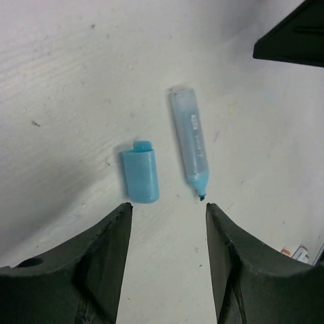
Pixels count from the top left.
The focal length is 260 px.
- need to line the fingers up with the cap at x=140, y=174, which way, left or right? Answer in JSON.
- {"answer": "left"}
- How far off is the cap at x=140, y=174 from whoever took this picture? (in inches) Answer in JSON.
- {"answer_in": 7.4}
